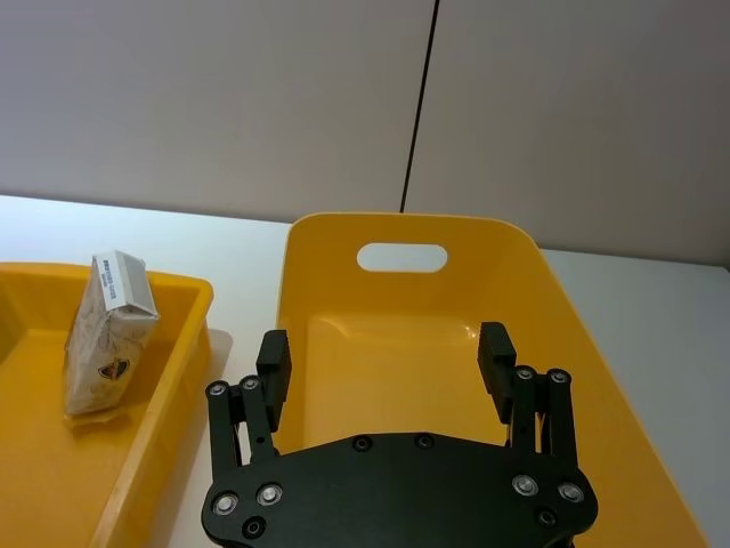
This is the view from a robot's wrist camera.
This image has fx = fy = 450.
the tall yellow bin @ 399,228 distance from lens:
0.383 m.
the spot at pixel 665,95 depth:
0.439 m.
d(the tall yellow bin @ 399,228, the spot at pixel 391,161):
0.151 m.
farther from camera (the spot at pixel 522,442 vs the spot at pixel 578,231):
The spot at pixel 578,231.
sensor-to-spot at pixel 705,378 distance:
0.447 m.
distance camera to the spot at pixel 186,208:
0.553 m.
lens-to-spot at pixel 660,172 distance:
0.498 m.
